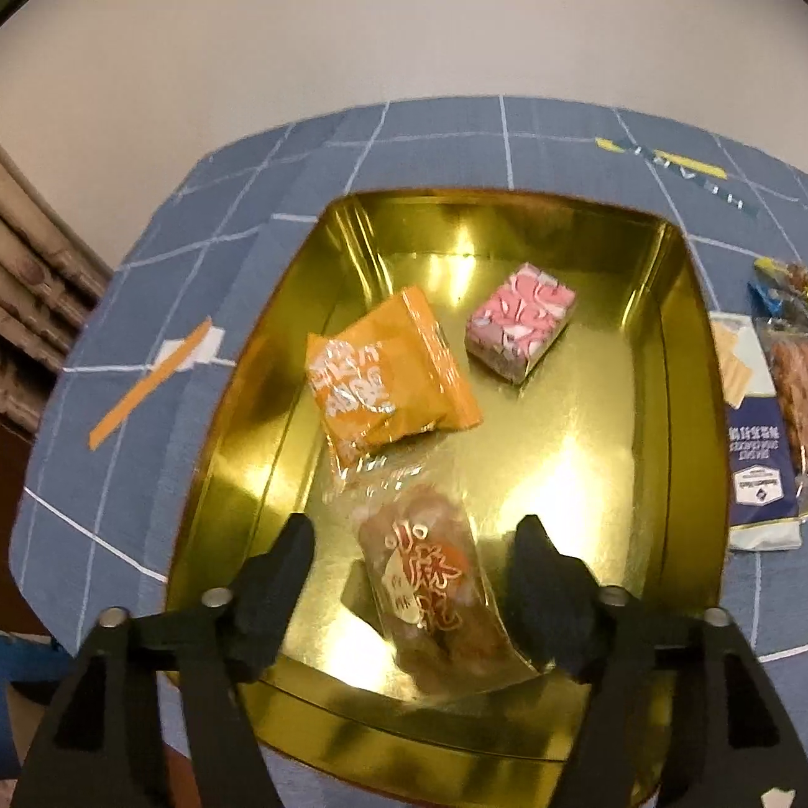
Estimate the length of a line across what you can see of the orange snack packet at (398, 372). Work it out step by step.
Physical size: about 6.1 cm
Edges: (317, 403), (451, 352)
Apparent size = sqrt((451 - 317)^2 + (403 - 352)^2) = 143 px
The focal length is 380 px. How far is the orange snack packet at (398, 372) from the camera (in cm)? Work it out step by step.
Distance from the camera = focal length * physical size / apparent size = 380 * 6.1 / 143 = 16.2 cm
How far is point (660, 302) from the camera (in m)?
0.158
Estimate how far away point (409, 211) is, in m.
0.176
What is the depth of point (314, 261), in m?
0.171
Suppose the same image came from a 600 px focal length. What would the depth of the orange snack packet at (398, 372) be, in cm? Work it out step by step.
Distance from the camera = focal length * physical size / apparent size = 600 * 6.1 / 143 = 25.6 cm
